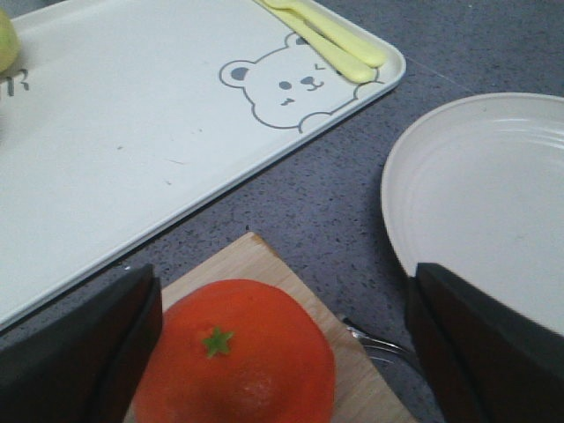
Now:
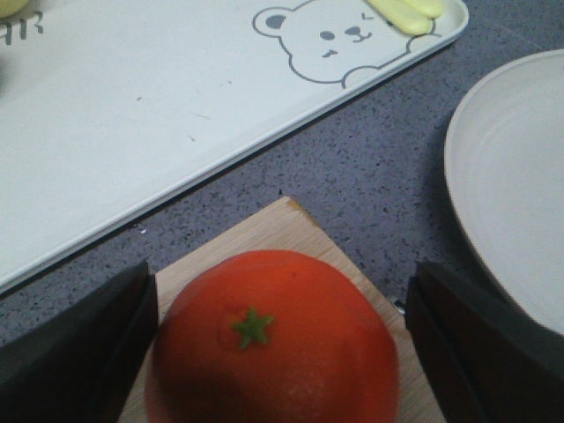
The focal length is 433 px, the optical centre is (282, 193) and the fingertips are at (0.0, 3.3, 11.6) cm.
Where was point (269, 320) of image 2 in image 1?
[230, 335]
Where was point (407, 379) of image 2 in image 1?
[349, 379]
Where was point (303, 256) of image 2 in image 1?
[259, 283]
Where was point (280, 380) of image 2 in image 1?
[238, 379]
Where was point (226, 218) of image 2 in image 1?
[200, 252]
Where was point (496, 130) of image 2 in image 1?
[428, 166]
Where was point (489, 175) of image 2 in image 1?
[423, 205]
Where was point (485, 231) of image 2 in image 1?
[418, 254]
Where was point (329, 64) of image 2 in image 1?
[287, 111]
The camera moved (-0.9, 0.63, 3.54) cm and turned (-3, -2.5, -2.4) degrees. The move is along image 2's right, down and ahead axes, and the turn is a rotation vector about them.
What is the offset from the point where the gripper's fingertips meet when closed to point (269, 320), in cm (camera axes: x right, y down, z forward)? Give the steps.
Same point in image 1: (230, 335)
Lens distortion: small
Without the rotation = (230, 335) rotated by (3, 2.5, 2.4) degrees = (244, 308)
Shift in x = 244 - 269 = -25 px
Pixels from centre = 244 - 282 = -38 px
Depth = (focal length * move right - pixels from centre * move ahead) / shift = (433 * (-0.9) - (-38) * 3.54) / (-25) = (-389.7 - (-134.52)) / (-25) = -255.18 / (-25) = 10.2 cm
Right of the camera = (x - centre x) * depth / focal length = (269 - 282) * 10.2 / 433 = -0.3 cm
Down from the camera = (y - centre y) * depth / focal length = (320 - 193) * 10.2 / 433 = 3.0 cm
Offset = (right, down, depth) - fingertips = (-0.3, 3.0, 10.2) - (0.0, 3.3, 11.6) = (-0.3, -0.3, -1.4) cm
Would closing now pinch that exact spot? yes
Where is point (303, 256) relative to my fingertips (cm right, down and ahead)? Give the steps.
Same point in image 1: (259, 283)
Lens distortion: small
Without the rotation = (259, 283) rotated by (3, 2.5, 2.4) degrees = (275, 259)
Shift in x = 275 - 303 = -28 px
Pixels from centre = 275 - 282 = -7 px
Depth = (focal length * move right - pixels from centre * move ahead) / shift = (433 * (-0.9) - (-7) * 3.54) / (-28) = (-389.7 - (-24.78)) / (-28) = -364.92 / (-28) = 13.0 cm
Right of the camera = (x - centre x) * depth / focal length = (303 - 282) * 13.0 / 433 = 0.6 cm
Down from the camera = (y - centre y) * depth / focal length = (256 - 193) * 13.0 / 433 = 1.9 cm
Offset = (right, down, depth) - fingertips = (0.6, 1.9, 13.0) - (0.0, 3.3, 11.6) = (0.6, -1.4, 1.4) cm
Would closing now pinch that exact spot? no
